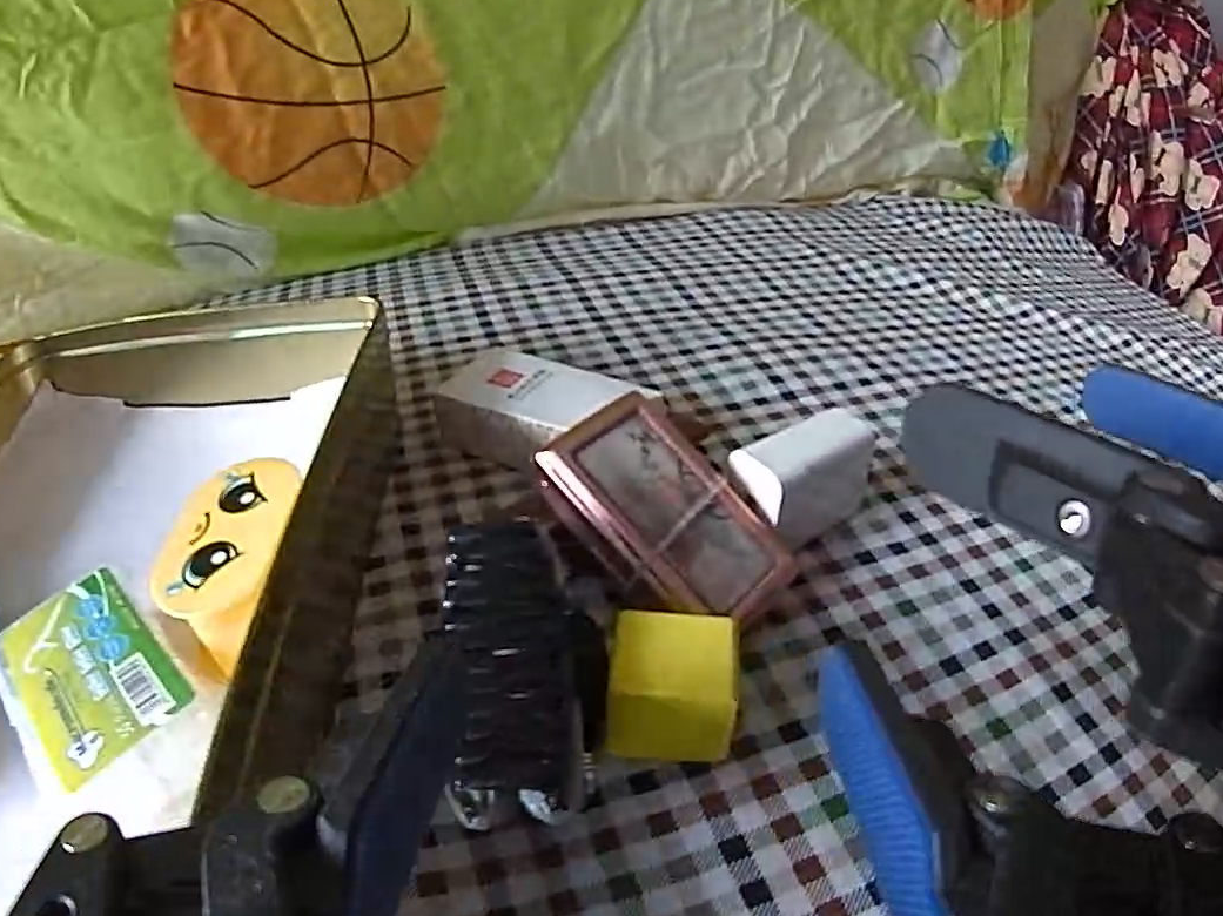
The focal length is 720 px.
The range from the camera to the yellow block at <671, 666> is 0.157 meters.
For the yellow block at <671, 666>, the width is 0.028 meters.
